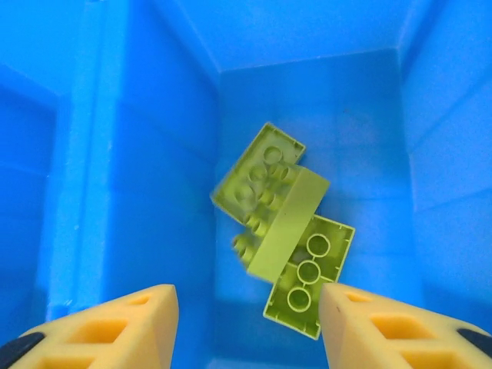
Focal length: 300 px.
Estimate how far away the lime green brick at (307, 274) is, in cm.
16.4
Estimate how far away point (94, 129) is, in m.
0.116
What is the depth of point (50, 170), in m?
0.256
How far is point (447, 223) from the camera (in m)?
0.137
